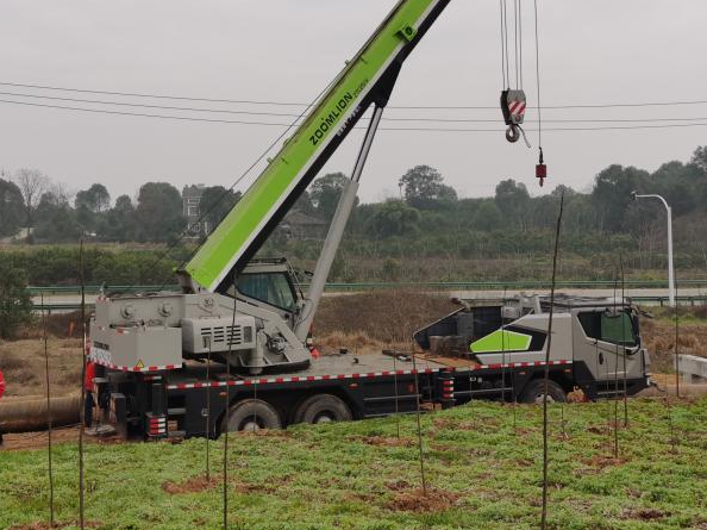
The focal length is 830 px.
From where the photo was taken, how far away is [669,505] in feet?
29.7

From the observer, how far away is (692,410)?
15089mm

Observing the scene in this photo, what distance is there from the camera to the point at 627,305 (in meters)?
16.2

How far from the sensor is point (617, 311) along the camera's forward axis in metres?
16.1

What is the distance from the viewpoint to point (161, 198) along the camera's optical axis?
194 feet

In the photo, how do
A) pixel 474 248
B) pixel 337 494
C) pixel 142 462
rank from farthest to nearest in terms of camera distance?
pixel 474 248, pixel 142 462, pixel 337 494

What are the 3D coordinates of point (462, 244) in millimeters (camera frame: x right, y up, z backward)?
(6839, 1342, -53140)

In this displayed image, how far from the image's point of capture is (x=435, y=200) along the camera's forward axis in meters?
71.5

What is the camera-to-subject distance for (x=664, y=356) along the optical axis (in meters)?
26.3

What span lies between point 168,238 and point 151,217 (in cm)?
962

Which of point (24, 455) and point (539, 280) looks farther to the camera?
point (539, 280)

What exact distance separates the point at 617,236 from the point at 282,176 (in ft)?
155

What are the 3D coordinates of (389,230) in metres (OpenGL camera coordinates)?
(2.39, 2.36, -55.94)

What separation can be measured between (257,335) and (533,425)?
456 centimetres

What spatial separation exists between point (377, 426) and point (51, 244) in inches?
1545

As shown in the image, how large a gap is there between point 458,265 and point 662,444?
118 feet

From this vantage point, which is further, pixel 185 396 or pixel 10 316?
pixel 10 316

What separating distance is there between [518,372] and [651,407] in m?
2.37

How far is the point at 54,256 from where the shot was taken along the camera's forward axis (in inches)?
1546

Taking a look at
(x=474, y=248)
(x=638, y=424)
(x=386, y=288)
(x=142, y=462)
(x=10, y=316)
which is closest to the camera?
(x=142, y=462)

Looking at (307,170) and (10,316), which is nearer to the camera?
(307,170)

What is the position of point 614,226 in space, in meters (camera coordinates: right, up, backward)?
(20.17, 3.04, -65.49)

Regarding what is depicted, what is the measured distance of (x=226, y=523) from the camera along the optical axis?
791 centimetres
